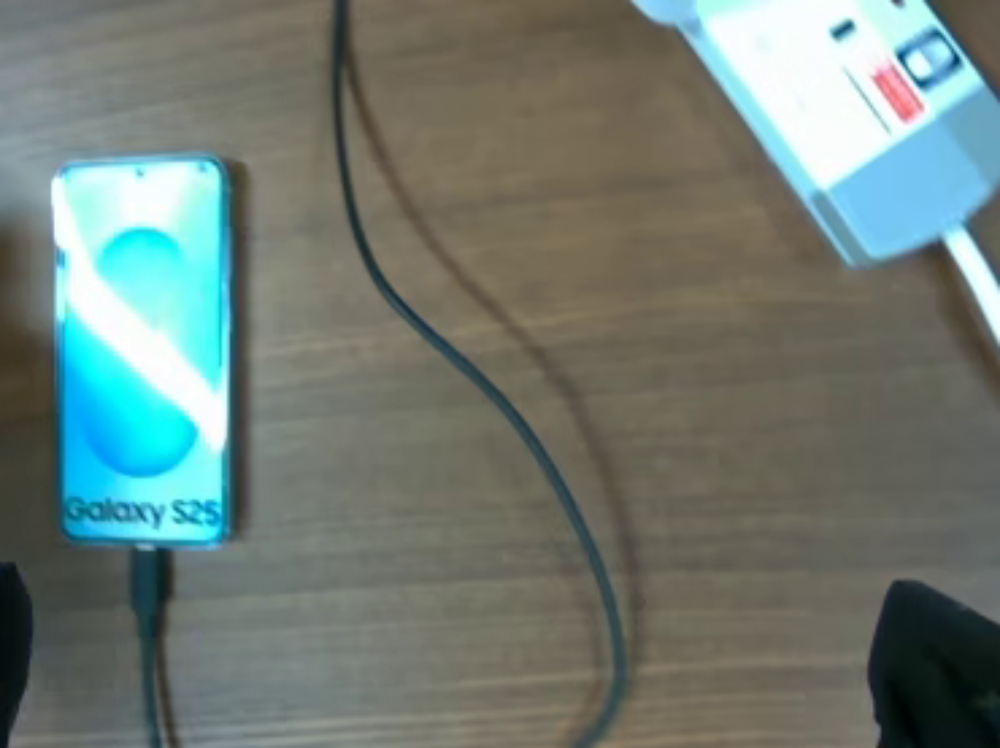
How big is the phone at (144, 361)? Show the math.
Physical size ≈ 14.5 cm
Endpoints: (140, 161), (148, 545)
Size in pixels = √((148 - 140)² + (545 - 161)²) = 384 px
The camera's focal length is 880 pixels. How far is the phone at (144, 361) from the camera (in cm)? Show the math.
Distance = focal length × physical size / size in pixels = 880 × 14.5 / 384 = 33.2 cm
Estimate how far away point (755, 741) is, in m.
0.299
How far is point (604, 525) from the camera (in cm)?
31.0
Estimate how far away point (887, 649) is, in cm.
9.2
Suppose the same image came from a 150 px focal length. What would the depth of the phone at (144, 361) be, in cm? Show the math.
Distance = focal length × physical size / size in pixels = 150 × 14.5 / 384 = 5.7 cm
